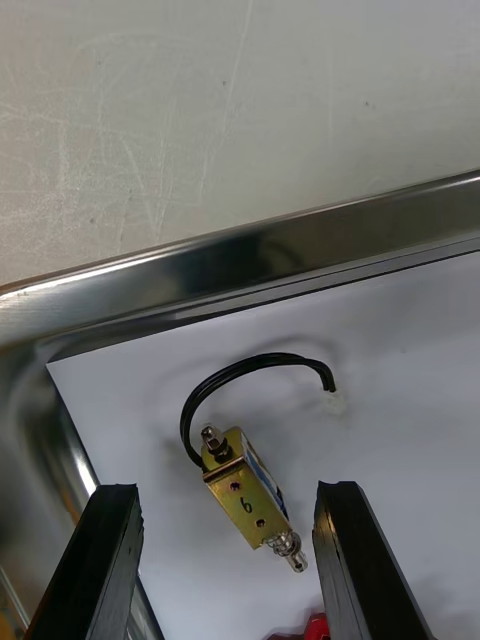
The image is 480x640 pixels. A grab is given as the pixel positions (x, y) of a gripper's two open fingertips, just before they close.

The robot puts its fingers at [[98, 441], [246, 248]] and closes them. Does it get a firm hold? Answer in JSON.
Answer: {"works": false, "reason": "misses"}

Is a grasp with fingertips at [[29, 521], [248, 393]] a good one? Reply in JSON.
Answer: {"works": false, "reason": "slips"}

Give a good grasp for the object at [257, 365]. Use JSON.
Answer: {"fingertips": [[251, 324], [253, 567]]}

